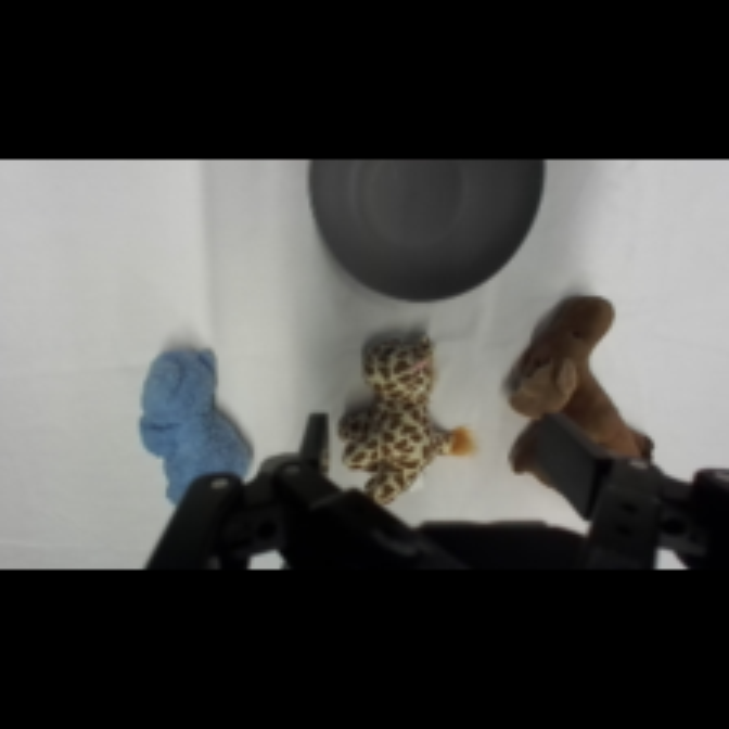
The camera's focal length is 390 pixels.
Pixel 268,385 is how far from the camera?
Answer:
It's roughly 404mm from the lens.
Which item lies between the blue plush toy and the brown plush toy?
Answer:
The spotted plush toy
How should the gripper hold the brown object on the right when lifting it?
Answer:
Gently, around its soft body
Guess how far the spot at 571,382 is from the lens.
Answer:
It's 341mm away.
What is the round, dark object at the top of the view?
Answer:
A bowl
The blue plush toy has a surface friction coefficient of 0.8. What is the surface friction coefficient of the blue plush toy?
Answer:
The surface friction coefficient of the blue plush toy is 0.8.
